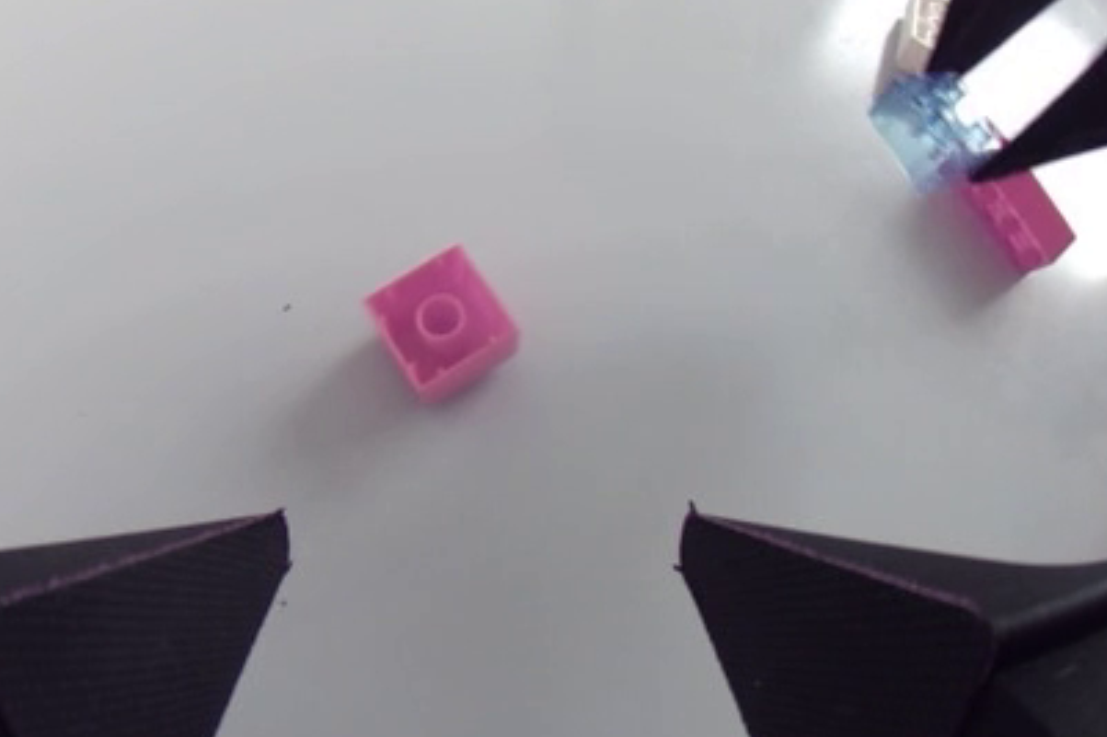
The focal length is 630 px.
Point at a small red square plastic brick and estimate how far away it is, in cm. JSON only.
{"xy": [448, 332], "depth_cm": 17.4}
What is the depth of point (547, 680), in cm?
15.8
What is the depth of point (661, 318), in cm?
18.9
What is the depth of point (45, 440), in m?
0.18
